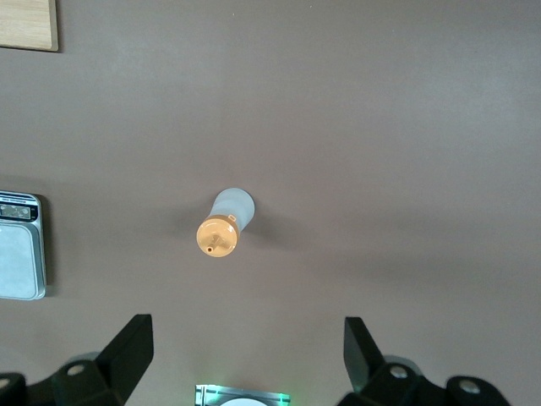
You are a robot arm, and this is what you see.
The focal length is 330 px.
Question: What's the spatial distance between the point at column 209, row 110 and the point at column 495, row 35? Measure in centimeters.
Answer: ~45.6 cm

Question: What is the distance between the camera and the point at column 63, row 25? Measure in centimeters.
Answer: About 51.2 cm.

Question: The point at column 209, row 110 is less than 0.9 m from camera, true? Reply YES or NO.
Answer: YES

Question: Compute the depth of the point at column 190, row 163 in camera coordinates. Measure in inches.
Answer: Its depth is about 21.9 in.

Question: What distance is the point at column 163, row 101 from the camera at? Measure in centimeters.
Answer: Estimated at 53.4 cm.

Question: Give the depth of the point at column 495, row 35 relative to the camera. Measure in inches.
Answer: It's roughly 19.4 in from the lens.

